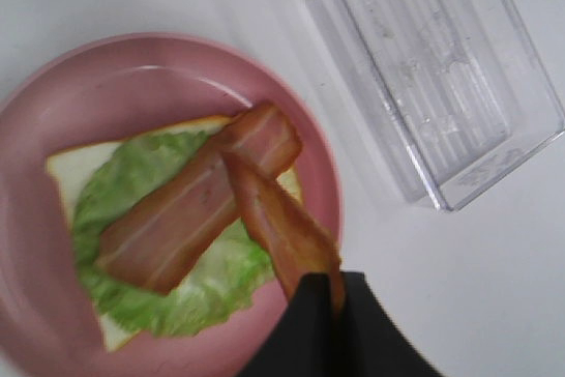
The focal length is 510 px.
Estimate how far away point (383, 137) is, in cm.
38.3
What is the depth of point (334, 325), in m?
0.104
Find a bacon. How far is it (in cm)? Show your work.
Pixel: (155, 243)
Endpoints: (120, 279), (283, 115)
Apparent span = sqrt((283 - 120)^2 + (279 - 115)^2) = 231 px
Real span: about 13.5 cm
Distance from the camera = focal length * real span / apparent span = 510 * 13.5 / 231 = 29.8 cm
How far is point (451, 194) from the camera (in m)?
0.369
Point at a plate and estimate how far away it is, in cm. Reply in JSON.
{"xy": [114, 88], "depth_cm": 30.3}
